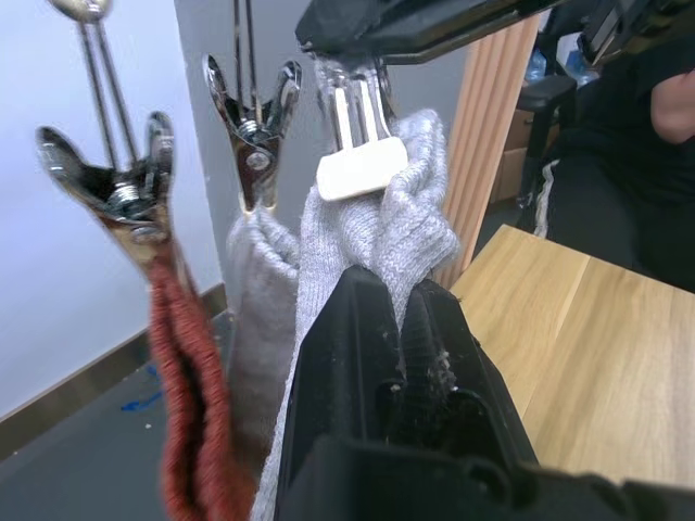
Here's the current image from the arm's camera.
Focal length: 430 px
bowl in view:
nope
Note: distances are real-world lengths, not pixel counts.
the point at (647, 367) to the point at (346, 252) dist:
32.0 centimetres
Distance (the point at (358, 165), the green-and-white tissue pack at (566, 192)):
no green-and-white tissue pack visible
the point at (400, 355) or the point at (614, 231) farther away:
the point at (614, 231)
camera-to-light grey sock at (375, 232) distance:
9.4 centimetres
